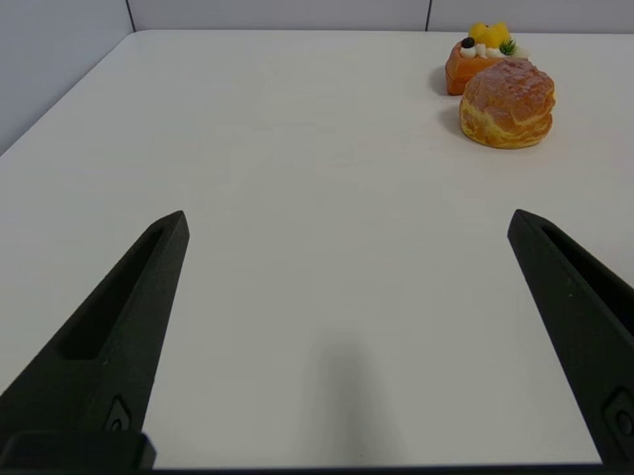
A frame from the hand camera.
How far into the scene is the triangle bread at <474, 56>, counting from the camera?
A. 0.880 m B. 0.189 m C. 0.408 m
C.

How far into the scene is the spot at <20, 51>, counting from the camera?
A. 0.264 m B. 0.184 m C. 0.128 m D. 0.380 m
D.

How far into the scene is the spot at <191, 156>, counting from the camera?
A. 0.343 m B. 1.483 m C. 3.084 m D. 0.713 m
A.

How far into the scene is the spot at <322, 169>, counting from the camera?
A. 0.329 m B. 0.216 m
A.

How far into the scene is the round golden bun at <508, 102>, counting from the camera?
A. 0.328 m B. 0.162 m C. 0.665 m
A.

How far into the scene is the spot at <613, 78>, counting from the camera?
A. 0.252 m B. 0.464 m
B.

